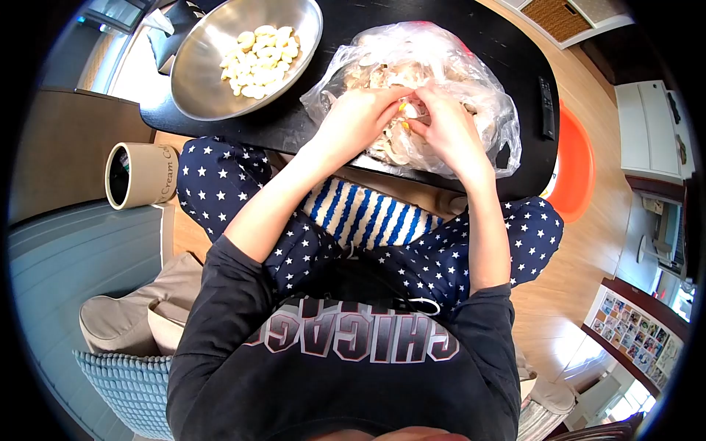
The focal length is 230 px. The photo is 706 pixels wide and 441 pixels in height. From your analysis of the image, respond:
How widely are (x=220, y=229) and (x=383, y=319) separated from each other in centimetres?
26.3

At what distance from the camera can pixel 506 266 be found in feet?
0.869

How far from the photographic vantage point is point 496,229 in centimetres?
23.6

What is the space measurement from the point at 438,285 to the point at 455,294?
0.122 ft

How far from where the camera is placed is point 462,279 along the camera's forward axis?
37.2 cm

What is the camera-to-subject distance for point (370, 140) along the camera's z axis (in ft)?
0.791

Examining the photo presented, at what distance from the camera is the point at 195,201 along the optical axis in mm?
268

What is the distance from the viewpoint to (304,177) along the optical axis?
0.238 m

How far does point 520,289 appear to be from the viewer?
0.829 m

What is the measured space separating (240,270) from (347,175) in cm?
54.5

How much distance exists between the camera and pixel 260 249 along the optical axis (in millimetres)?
275

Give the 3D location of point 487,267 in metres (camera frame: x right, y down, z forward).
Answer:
(0.179, 0.052, 0.267)

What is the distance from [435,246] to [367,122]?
1.035ft

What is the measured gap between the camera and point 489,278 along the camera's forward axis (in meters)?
0.275

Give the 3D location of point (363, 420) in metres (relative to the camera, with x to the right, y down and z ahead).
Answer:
(0.007, 0.169, 0.146)

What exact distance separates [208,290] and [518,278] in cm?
47.3

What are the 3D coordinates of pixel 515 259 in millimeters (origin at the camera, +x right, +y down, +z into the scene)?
(268, 52, 309)

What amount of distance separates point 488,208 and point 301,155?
0.735 feet
